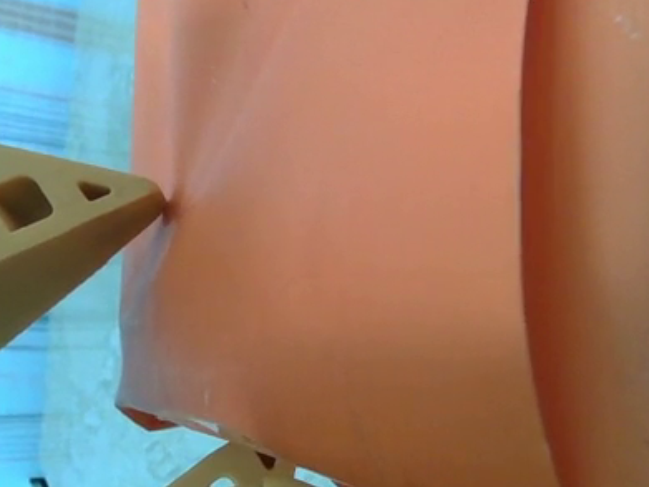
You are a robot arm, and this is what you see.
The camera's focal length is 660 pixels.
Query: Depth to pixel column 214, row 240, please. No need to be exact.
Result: About 4 inches.
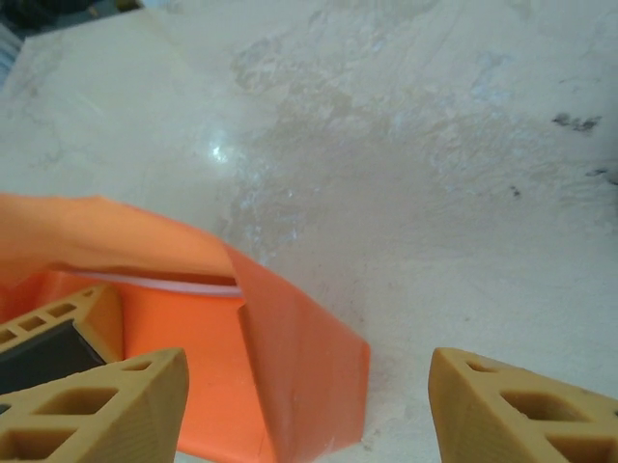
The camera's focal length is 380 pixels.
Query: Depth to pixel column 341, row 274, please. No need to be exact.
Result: About 12 inches.
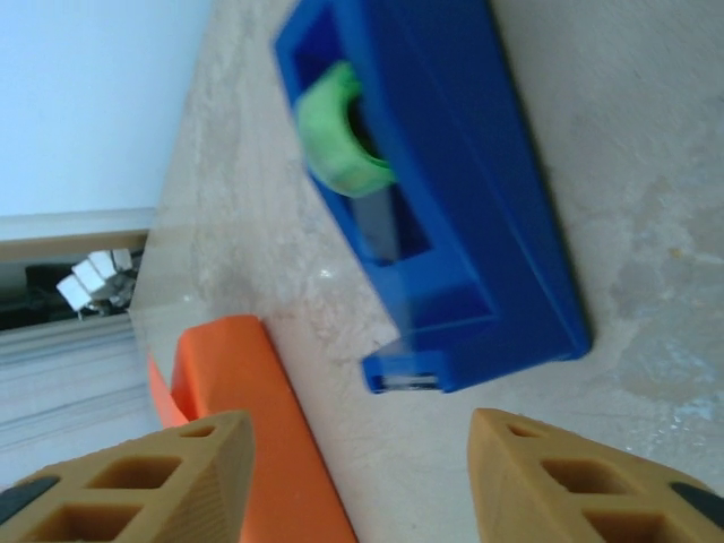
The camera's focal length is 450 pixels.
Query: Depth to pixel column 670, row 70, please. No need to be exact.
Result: About 5 inches.
